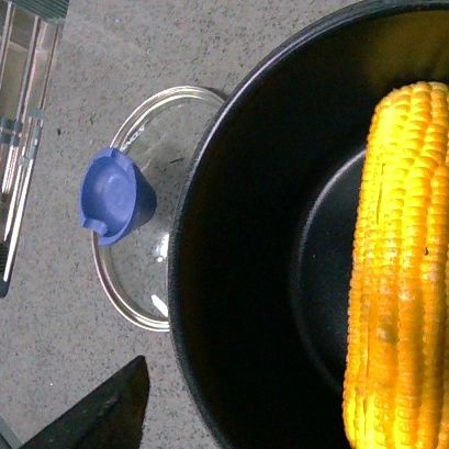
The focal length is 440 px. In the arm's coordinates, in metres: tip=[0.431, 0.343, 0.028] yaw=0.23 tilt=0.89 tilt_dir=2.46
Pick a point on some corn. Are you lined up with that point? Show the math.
Corn: pixel (406, 405)
Spot straight below the gripper: (424, 353)
Offset right in the picture ≈ -0.007 m
Offset up in the picture ≈ -0.019 m
Picture right, in the arm's axes = (cos(yaw), sin(yaw)) = (cos(0.23), sin(0.23)) = (0.974, 0.228)
Picture up, in the arm's axes = (-sin(yaw), cos(yaw)) = (-0.228, 0.974)
Move = offset right × picture right + offset up × picture up = -0.007 × (0.974, 0.228) + (-0.019) × (-0.228, 0.974) = (-0.002, -0.020) m
Target = tip + move = (0.431, 0.343) + (-0.002, -0.020) = (0.429, 0.323) m
Length of the move = √((-0.002)² + (-0.020)²) = 0.02010 m
Lined up (within 0.02 m)? 0.02010 ≥ 0.02, so no
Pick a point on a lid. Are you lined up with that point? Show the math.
Lid: pixel (150, 153)
Spot straight below the gripper: (424, 353)
Offset right in the picture ≈ -0.210 m
Offset up in the picture ≈ 0.137 m
Picture right, in the arm's axes = (cos(yaw), sin(yaw)) = (cos(0.23), sin(0.23)) = (0.974, 0.228)
Picture up, in the arm's axes = (-sin(yaw), cos(yaw)) = (-0.228, 0.974)
Move = offset right × picture right + offset up × picture up = -0.210 × (0.974, 0.228) + 0.137 × (-0.228, 0.974) = (-0.236, 0.086) m
Target = tip + move = (0.431, 0.343) + (-0.236, 0.086) = (0.195, 0.429) m
Length of the move = √((-0.236)² + 0.086²) = 0.251 m
Lined up (within 0.02 m)? 0.251 ≥ 0.02, so no
